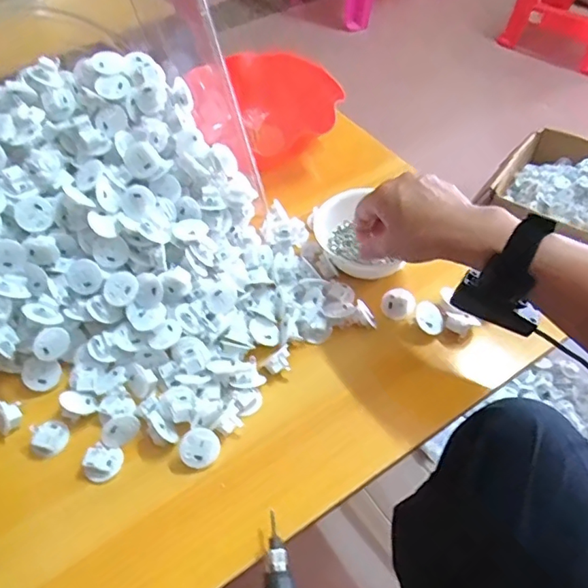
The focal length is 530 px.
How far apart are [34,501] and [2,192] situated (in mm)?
270

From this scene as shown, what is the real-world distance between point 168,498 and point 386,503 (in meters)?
0.581

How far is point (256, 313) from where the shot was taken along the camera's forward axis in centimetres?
52.8

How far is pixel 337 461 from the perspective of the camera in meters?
0.461

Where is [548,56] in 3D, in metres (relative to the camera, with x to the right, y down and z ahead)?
(0.733, -0.686, 1.519)

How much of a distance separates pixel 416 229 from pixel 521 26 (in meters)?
1.420

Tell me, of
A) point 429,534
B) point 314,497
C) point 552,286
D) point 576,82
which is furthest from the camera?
point 576,82

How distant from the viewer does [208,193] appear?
52.8cm

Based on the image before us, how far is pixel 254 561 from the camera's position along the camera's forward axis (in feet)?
1.347

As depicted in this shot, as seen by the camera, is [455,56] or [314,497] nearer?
[314,497]

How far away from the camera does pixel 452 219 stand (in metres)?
0.427

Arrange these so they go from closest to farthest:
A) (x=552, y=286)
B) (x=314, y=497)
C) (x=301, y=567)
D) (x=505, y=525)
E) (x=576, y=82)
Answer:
1. (x=552, y=286)
2. (x=314, y=497)
3. (x=505, y=525)
4. (x=301, y=567)
5. (x=576, y=82)

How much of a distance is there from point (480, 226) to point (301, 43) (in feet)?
4.662

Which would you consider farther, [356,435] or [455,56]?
[455,56]

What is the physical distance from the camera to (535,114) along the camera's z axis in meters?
1.530

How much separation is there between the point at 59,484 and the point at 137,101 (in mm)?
361

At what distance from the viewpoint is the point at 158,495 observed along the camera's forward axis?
1.424ft

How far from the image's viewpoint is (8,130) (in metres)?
0.480

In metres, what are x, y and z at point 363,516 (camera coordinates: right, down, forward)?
(0.117, 0.377, 0.893)

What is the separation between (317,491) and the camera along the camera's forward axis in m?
0.445

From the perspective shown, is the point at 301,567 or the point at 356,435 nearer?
the point at 356,435

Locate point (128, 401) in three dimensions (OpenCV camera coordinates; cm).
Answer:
(-15.2, 9.9, 48.4)

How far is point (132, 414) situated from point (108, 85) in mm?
317
